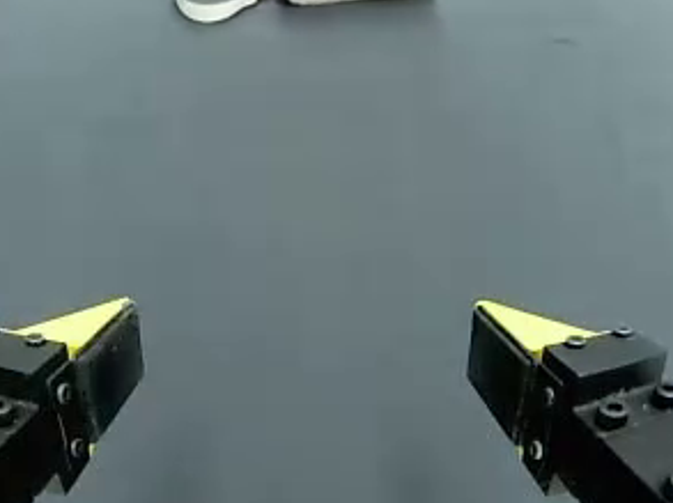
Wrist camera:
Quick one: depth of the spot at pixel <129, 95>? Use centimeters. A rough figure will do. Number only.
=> 31
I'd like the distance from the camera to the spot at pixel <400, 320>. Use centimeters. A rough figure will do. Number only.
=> 25
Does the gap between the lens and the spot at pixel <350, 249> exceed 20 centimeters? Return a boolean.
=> true
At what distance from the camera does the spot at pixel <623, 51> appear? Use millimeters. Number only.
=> 372
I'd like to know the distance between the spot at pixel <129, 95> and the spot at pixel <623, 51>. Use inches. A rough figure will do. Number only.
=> 17
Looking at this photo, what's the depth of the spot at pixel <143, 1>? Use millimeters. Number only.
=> 371
